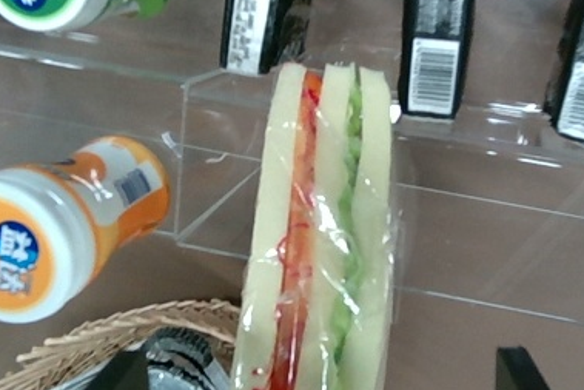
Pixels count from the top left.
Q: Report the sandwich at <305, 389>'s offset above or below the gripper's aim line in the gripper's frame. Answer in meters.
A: 0.029 m down
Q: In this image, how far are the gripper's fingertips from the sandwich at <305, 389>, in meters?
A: 0.047 m
